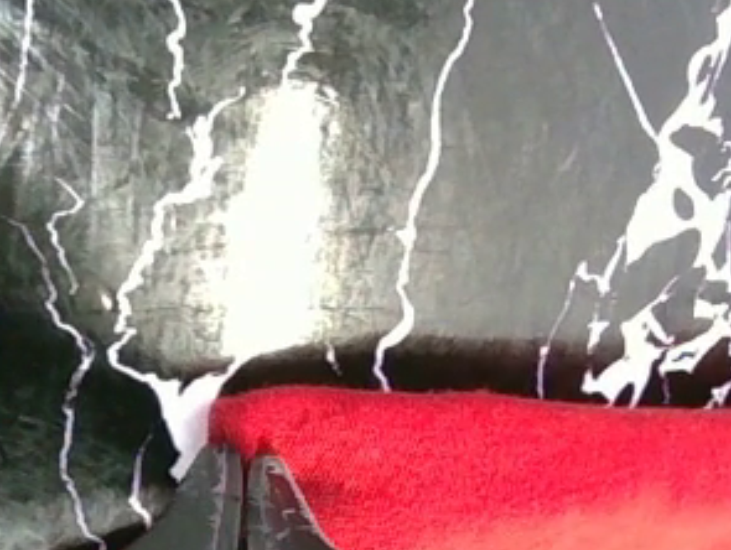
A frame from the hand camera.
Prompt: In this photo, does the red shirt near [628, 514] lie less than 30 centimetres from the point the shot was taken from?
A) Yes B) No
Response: A) Yes

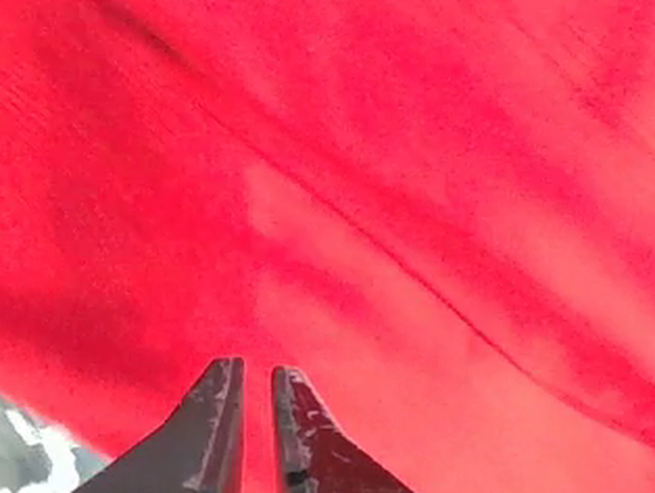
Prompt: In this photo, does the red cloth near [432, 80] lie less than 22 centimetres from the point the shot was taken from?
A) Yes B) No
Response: A) Yes

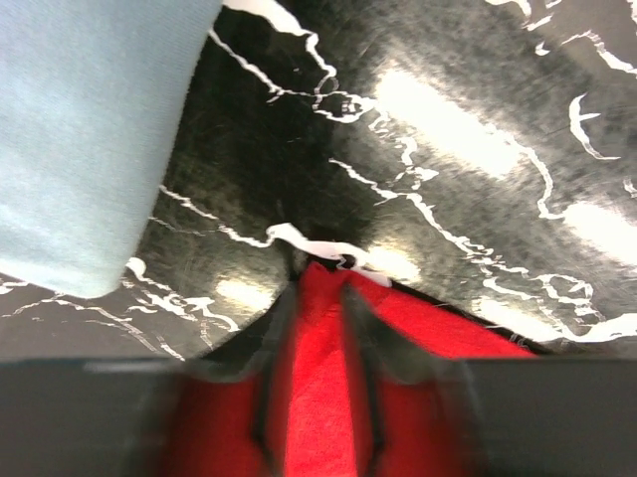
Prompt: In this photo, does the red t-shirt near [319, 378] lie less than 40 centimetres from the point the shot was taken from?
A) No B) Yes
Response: B) Yes

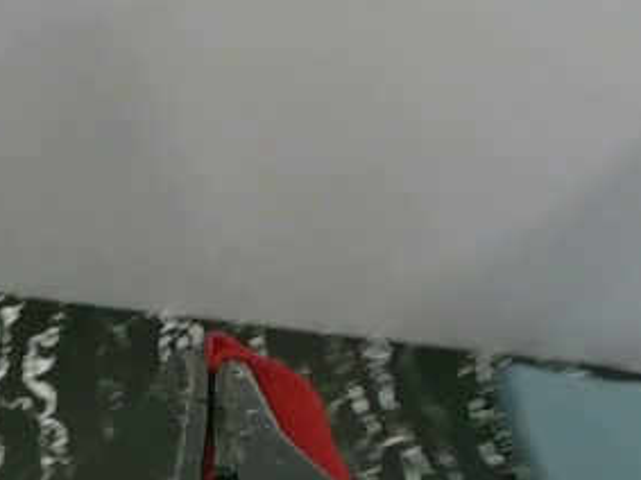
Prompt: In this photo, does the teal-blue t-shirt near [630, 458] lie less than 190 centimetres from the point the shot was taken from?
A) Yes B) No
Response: A) Yes

